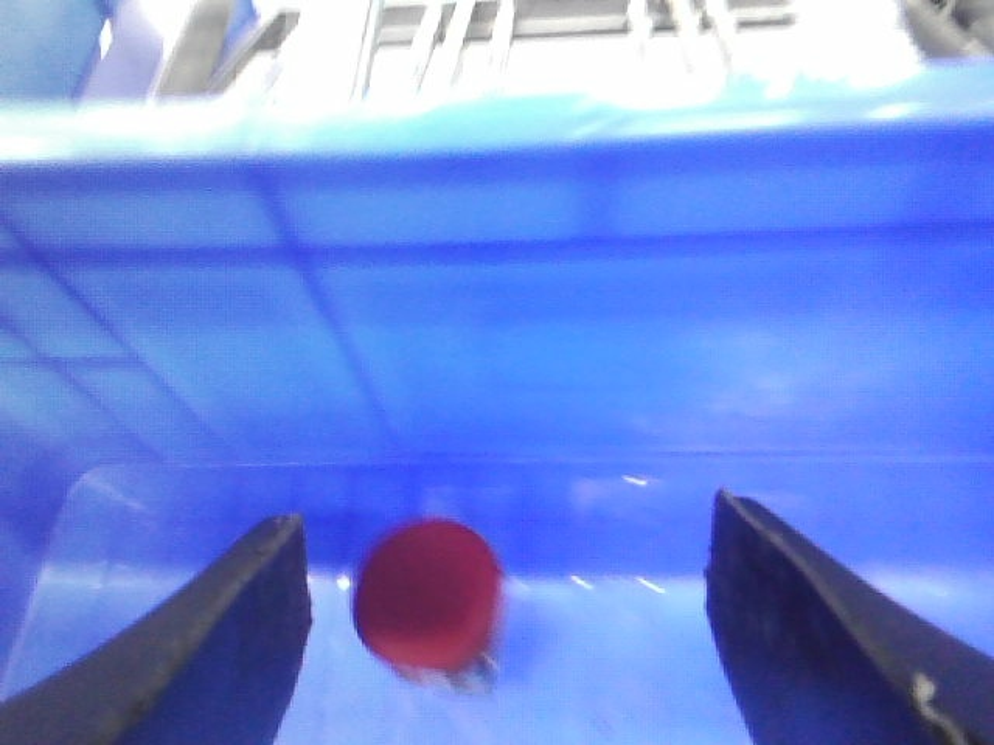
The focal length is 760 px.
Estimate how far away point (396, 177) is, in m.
0.15
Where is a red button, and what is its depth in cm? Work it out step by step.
Position in the image: (426, 601)
Edge pixels: (419, 667), (435, 519)
Size in the image = √((435 - 419)² + (667 - 519)²) = 149 px
Actual size ≈ 3.5 cm
Depth = focal length × actual size / size in the image = 760 × 3.5 / 149 = 17.9 cm
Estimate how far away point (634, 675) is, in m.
0.24
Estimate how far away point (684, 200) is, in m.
0.16
